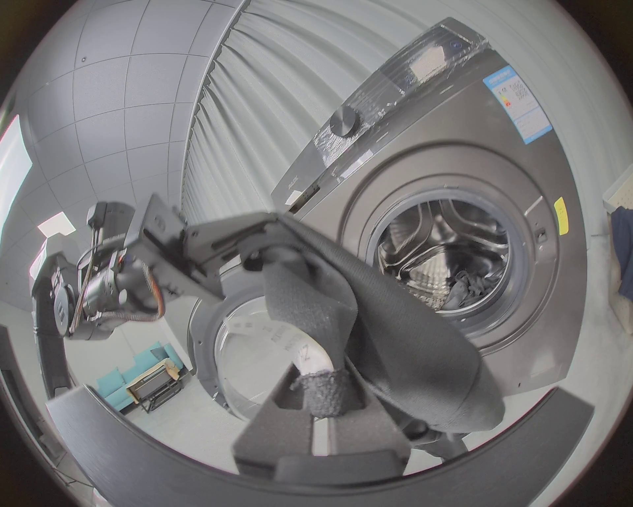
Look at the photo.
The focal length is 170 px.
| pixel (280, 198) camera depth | 0.445 meters |
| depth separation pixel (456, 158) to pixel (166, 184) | 2.003 meters |
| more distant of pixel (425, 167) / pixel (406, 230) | Pixel (406, 230) |
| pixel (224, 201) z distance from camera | 1.659 meters |
